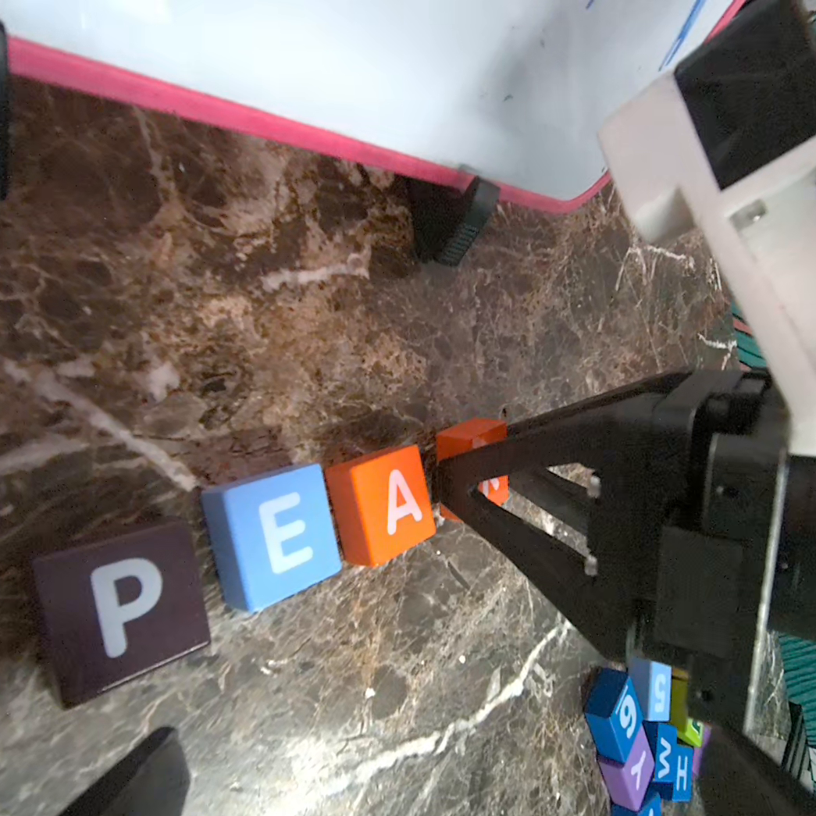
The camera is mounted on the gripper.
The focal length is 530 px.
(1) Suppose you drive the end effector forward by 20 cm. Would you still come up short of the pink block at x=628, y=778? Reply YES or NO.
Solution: NO.
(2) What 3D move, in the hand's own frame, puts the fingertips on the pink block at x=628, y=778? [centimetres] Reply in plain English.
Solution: The fingertips will meet the pink block at x=628, y=778 after a gripper-frame move of 10 cm to the right, 17 cm down and 11 cm forward.
